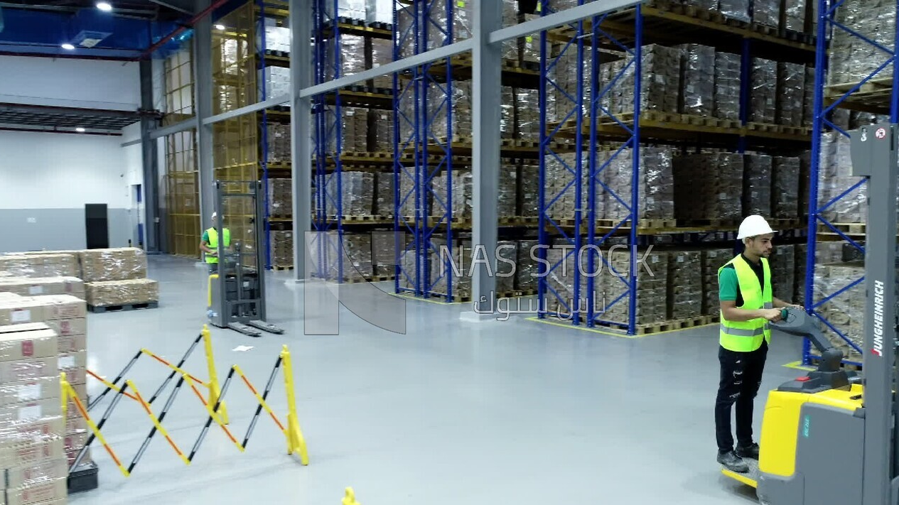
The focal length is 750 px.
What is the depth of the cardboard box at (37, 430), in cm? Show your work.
Edges: (11, 429), (64, 427)
Real size: about 26.7 cm
Apparent size = sqrt((64 - 11)^2 + (429 - 427)^2) = 53 px
Depth = focal length * real size / apparent size = 750 * 26.7 / 53 = 377.8 cm
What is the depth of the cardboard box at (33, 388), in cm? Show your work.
Edges: (0, 391), (59, 384)
Real size: about 29.6 cm
Apparent size = sqrt((59 - 0)^2 + (391 - 384)^2) = 59 px
Depth = focal length * real size / apparent size = 750 * 29.6 / 59 = 376.3 cm
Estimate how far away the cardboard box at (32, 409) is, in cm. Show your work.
Edges: (3, 413), (60, 404)
Real size: about 28.3 cm
Apparent size = sqrt((60 - 3)^2 + (413 - 404)^2) = 58 px
Depth = focal length * real size / apparent size = 750 * 28.3 / 58 = 365.9 cm
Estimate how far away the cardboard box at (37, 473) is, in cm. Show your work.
Edges: (6, 479), (68, 467)
Real size: about 31.1 cm
Apparent size = sqrt((68 - 6)^2 + (479 - 467)^2) = 63 px
Depth = focal length * real size / apparent size = 750 * 31.1 / 63 = 370.2 cm
